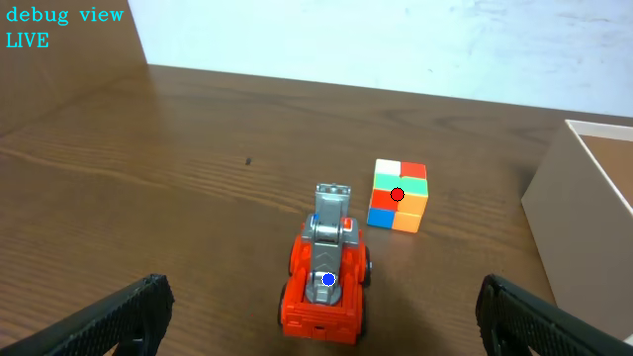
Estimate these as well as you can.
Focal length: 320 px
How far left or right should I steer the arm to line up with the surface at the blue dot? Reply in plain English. About 0.007 m to the right.
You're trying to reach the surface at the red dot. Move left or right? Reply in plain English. Right, I think.
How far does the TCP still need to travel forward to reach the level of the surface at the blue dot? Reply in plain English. About 0.089 m, forward only.
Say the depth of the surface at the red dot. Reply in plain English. Looks like 0.292 m.
